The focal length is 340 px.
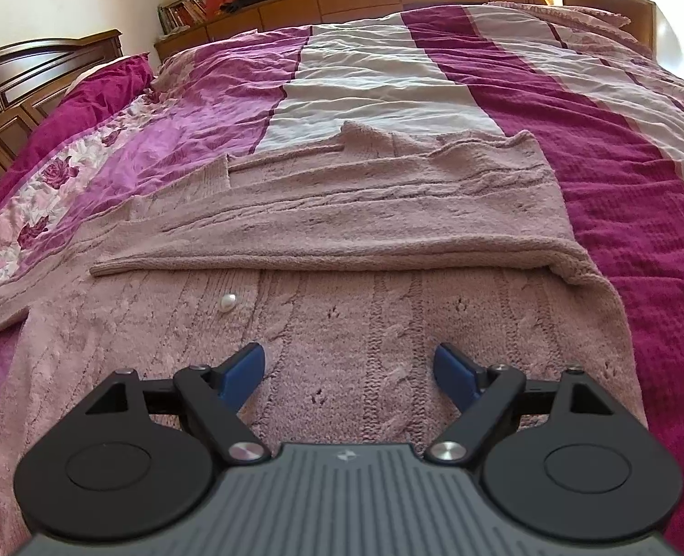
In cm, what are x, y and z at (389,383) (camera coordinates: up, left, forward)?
(-4.7, -2.1, 14.7)

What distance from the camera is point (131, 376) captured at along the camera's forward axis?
3.18 inches

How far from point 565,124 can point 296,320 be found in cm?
35.4

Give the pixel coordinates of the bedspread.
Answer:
(645,211)

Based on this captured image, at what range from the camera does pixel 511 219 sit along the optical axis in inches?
7.88

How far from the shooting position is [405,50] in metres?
0.608

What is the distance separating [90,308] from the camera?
0.237 metres

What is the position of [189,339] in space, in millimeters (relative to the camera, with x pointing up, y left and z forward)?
(-37, 92, 191)

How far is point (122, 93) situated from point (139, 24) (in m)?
1.430

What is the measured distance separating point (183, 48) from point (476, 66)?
2.247 m

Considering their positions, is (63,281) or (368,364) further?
(63,281)

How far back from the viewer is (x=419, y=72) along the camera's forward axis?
494mm

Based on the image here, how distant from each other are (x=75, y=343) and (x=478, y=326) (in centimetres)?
28.9

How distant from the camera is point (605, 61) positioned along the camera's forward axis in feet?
1.467

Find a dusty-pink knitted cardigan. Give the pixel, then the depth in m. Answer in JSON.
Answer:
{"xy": [349, 221], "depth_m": 0.230}

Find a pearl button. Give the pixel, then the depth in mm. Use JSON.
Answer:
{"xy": [227, 302], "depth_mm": 200}

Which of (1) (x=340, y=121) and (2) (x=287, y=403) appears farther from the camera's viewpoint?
(1) (x=340, y=121)

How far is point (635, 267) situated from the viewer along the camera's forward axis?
15.9 cm

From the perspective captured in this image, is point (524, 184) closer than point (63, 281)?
Yes

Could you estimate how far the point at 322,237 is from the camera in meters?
0.224
